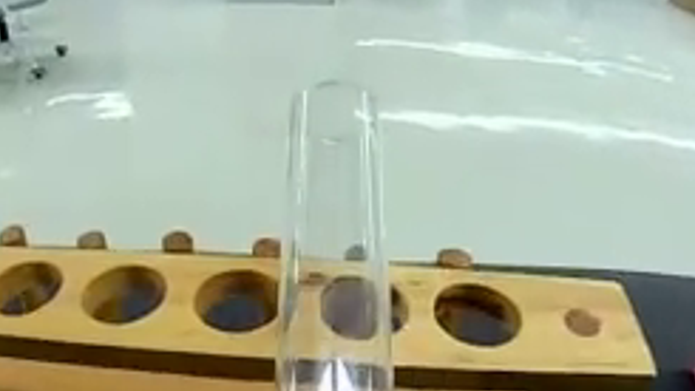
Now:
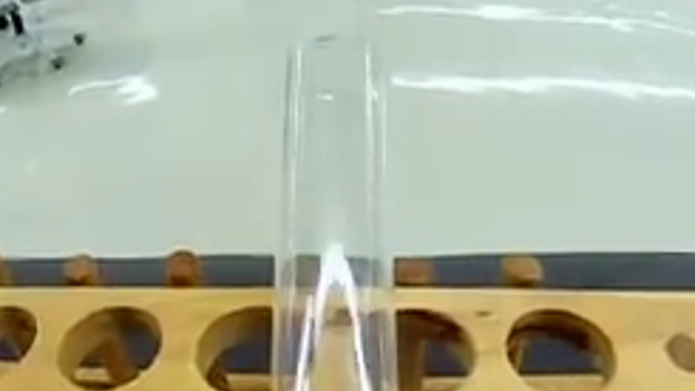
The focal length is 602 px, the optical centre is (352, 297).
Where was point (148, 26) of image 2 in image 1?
[130, 43]
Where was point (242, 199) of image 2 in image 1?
[211, 219]
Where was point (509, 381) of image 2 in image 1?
[433, 332]
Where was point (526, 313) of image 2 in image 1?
[450, 285]
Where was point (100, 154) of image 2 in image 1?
[75, 166]
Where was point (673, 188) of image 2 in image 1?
[635, 228]
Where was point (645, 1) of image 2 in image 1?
[619, 45]
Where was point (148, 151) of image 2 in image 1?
[123, 167]
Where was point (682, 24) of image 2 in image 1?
[654, 69]
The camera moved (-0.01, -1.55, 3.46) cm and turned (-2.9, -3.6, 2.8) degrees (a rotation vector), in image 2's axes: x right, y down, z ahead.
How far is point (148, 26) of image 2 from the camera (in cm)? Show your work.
Match in image 1: (130, 43)
Lens distortion: too large to triangulate
Estimated depth: about 277.3 cm
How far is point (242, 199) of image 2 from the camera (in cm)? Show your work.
Match in image 1: (211, 219)
Lens distortion: small
With the camera's turn undone = (211, 219) rotated by (2.9, 3.6, -2.8) degrees = (245, 195)
Shift in y = 195 - 199 = -4 px, too small to triangulate
Estimated depth: about 165.9 cm
